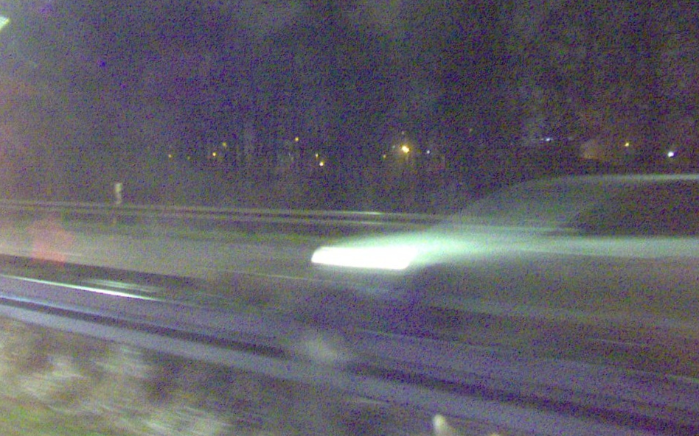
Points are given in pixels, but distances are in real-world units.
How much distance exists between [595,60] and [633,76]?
1.50m

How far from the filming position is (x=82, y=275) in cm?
1037

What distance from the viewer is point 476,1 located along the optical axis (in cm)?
3103

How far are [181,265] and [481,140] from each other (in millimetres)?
19335

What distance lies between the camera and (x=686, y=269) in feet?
18.3

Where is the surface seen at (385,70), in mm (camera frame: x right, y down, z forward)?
(2001, -8362, 43482)

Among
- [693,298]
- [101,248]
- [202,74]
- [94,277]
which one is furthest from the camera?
[202,74]

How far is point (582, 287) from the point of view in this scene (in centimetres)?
588

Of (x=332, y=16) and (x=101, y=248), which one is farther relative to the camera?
(x=332, y=16)

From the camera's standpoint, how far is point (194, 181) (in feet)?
77.3

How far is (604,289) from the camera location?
5795mm

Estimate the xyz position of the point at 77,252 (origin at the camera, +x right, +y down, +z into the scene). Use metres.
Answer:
(-5.42, 0.70, 14.09)

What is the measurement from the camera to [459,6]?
29286 millimetres

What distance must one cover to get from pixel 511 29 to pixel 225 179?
12270 mm

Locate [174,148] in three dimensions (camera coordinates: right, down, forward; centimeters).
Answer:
(-617, -237, 2540)

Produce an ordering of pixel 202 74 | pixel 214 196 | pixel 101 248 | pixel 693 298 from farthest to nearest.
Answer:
pixel 202 74 → pixel 214 196 → pixel 101 248 → pixel 693 298

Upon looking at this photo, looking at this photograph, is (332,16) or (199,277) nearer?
(199,277)

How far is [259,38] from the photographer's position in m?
41.2

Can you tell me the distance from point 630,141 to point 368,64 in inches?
894

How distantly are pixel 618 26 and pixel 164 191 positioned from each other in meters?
17.1

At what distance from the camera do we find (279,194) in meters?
21.1

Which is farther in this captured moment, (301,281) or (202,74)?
(202,74)

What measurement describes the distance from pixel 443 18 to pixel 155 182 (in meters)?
15.6
